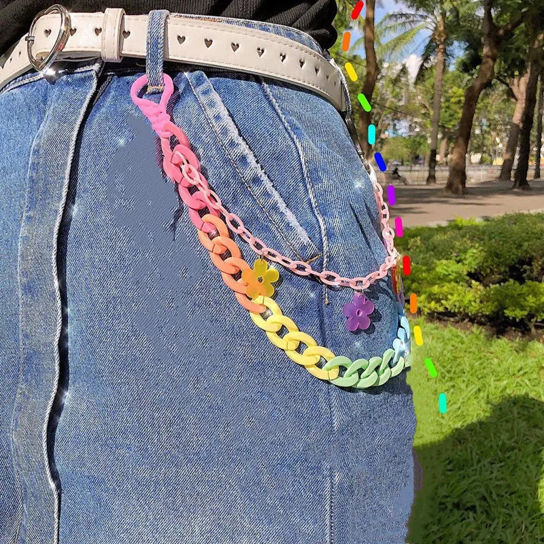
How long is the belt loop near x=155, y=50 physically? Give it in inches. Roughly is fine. About 2in
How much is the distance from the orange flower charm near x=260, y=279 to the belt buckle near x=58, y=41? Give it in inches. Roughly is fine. About 9in
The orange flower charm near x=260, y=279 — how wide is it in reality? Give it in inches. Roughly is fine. About 1in
